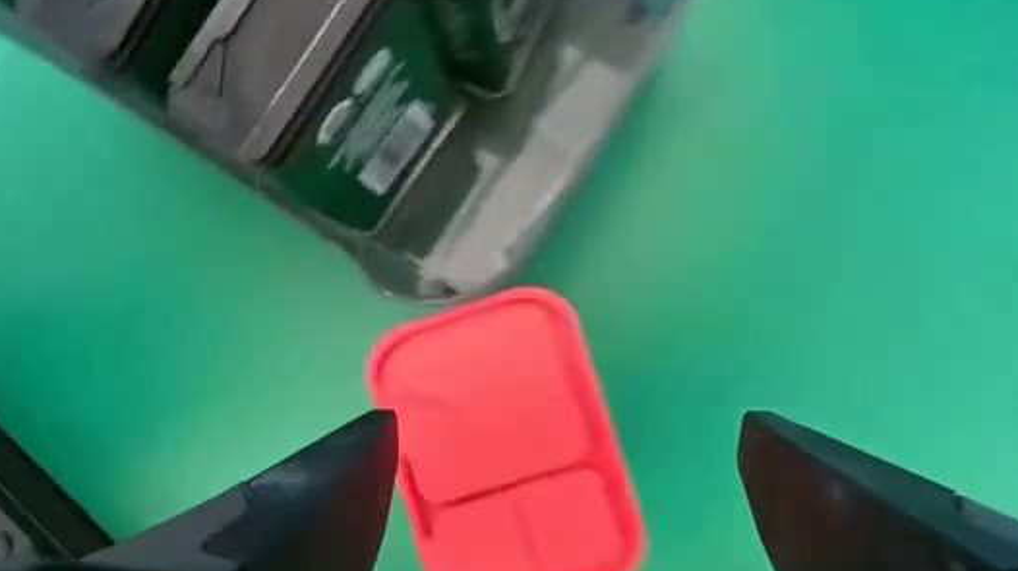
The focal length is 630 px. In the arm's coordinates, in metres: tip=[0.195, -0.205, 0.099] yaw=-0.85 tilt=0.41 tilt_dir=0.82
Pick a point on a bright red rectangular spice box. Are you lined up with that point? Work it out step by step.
Bright red rectangular spice box: at (506, 453)
Spot straight below the gripper: (543, 422)
Offset right in the picture ≈ -0.009 m
Offset up in the picture ≈ -0.007 m
Picture right, in the arm's axes = (cos(yaw), sin(yaw)) = (cos(-0.85), sin(-0.85)) = (0.660, -0.751)
Picture up, in the arm's axes = (-sin(yaw), cos(yaw)) = (0.751, 0.660)
Move = offset right × picture right + offset up × picture up = -0.009 × (0.660, -0.751) + (-0.007) × (0.751, 0.660) = (-0.011, 0.002) m
New position = tip + move = (0.195, -0.205) + (-0.011, 0.002) = (0.184, -0.203) m
Length of the move = √((-0.011)² + 0.002²) = 0.011 m
Lined up (within 0.02 m)? 0.011 < 0.02, so yes
